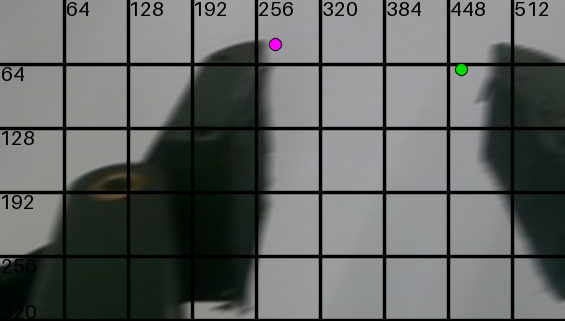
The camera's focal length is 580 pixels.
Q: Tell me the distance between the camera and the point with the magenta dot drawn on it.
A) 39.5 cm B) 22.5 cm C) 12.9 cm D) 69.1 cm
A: B) 22.5 cm
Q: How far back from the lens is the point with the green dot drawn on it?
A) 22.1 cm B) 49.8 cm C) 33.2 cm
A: A) 22.1 cm
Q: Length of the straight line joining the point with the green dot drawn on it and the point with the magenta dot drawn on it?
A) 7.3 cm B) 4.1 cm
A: A) 7.3 cm
